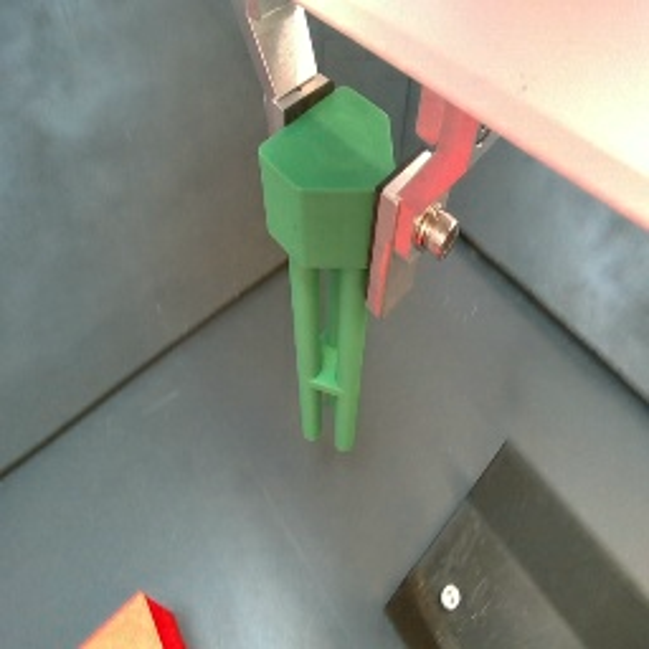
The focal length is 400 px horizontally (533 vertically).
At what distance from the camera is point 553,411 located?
0.297 metres

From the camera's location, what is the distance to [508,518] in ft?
0.807

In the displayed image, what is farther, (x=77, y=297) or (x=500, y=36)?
(x=77, y=297)

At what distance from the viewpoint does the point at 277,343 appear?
0.324m

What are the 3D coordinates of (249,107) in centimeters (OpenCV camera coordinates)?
(-5.6, -13.7, 32.8)

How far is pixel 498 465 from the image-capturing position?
0.249 meters

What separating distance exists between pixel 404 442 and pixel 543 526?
3.65 inches

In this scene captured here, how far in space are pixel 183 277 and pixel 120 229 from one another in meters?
0.052

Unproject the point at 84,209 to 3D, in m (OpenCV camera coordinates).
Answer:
(-0.164, -0.063, 0.279)

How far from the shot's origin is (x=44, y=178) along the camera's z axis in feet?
0.875

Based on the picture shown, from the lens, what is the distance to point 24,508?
0.264 metres

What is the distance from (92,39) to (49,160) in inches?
2.80

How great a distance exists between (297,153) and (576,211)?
287 mm

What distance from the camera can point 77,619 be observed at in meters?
0.235

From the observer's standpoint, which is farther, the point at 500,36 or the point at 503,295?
the point at 503,295

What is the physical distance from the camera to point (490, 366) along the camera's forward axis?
315mm

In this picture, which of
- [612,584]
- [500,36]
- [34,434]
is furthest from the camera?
[34,434]

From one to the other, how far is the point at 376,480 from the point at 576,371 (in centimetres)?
17.8

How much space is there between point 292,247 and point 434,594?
0.602 feet

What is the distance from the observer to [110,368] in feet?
0.965

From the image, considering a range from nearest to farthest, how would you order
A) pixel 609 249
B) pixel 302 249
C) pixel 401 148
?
1. pixel 302 249
2. pixel 609 249
3. pixel 401 148

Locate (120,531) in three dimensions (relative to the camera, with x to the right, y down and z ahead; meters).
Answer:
(-0.129, 0.100, 0.258)

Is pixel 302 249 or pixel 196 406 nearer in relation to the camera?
pixel 302 249
